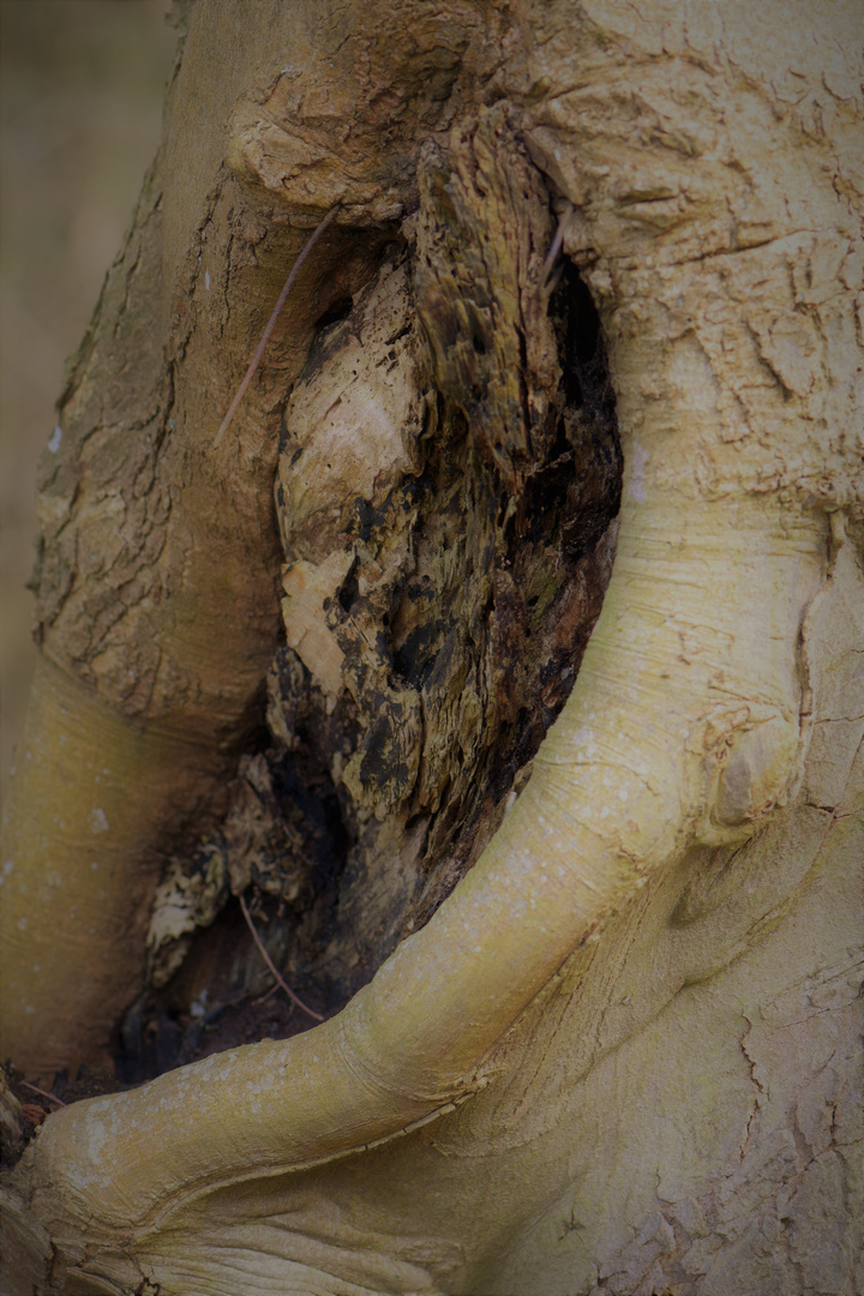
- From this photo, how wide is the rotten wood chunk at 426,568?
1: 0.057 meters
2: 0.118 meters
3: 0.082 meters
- 2
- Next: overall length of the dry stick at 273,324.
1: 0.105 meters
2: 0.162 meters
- 1
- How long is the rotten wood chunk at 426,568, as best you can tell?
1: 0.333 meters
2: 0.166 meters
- 1
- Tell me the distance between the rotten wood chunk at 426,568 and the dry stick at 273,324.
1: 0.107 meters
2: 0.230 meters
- 1
